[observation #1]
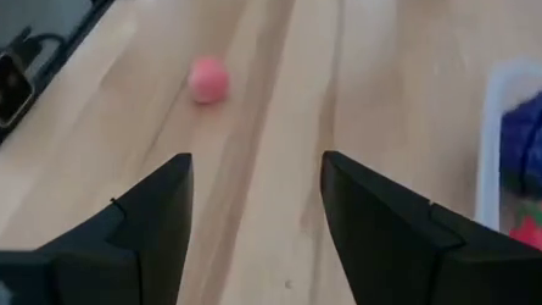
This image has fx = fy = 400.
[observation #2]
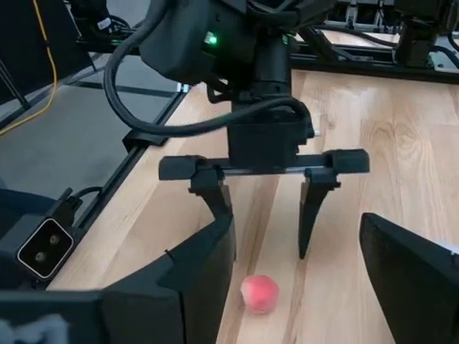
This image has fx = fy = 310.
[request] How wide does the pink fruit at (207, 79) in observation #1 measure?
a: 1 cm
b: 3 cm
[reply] b
